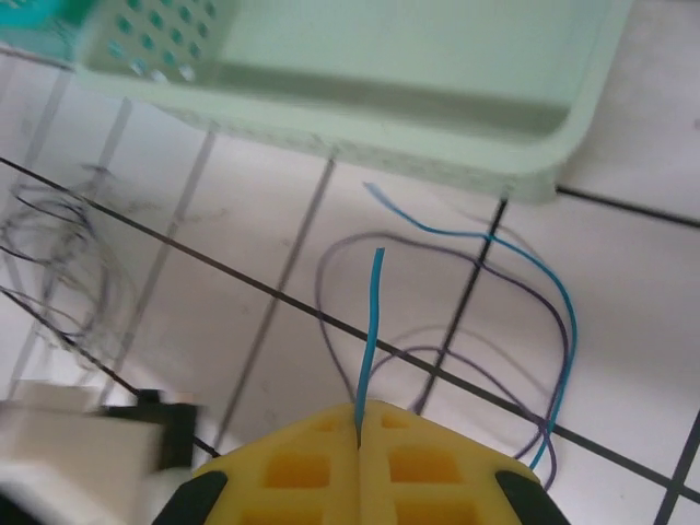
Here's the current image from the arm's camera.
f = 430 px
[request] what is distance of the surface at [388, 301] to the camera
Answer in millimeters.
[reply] Approximately 223 mm.
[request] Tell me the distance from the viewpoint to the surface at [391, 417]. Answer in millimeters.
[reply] Looks like 81 mm.
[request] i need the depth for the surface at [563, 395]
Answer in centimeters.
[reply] The surface at [563, 395] sits about 18 cm away.
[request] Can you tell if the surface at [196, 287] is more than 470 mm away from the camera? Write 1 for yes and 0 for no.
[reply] 0
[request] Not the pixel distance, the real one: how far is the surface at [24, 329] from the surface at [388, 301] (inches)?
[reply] Roughly 12 in in a straight line.
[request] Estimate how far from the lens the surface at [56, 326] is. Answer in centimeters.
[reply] Depth: 33 cm.
